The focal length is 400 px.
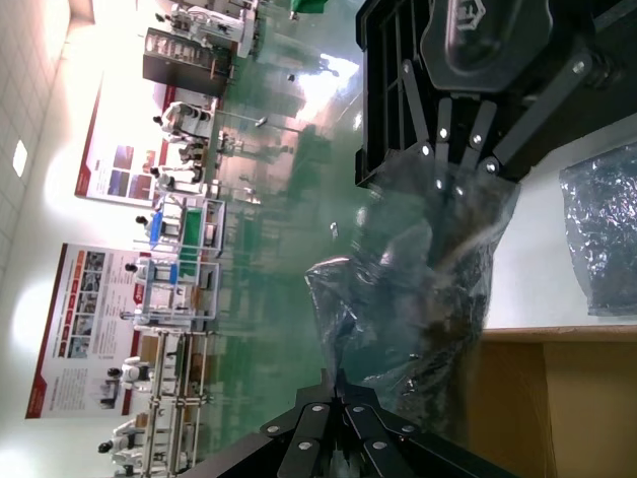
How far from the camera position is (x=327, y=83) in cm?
331.8

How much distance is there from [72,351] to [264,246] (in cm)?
418.3

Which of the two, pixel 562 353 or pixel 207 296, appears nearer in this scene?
pixel 562 353

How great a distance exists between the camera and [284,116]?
4294 mm

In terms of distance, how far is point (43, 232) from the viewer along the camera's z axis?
6423 millimetres

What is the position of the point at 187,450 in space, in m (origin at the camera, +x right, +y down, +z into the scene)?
(-1.913, 3.075, 5.768)

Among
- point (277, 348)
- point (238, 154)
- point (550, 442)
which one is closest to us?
point (550, 442)

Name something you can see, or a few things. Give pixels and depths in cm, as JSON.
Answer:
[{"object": "box", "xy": [564, 402], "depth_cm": 40.3}]

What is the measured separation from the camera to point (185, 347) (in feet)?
19.45

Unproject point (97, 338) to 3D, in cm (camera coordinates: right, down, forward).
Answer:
(-356.7, 160.7, 639.1)

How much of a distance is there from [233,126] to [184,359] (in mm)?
3757

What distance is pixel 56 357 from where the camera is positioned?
6.17 m

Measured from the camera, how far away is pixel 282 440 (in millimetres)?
122

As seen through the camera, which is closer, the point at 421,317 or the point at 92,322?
the point at 421,317

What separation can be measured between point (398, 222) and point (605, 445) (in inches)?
13.66

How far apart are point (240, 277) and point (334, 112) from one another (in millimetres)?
2671

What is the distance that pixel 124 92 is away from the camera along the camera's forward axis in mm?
7182

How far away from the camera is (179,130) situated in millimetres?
6549
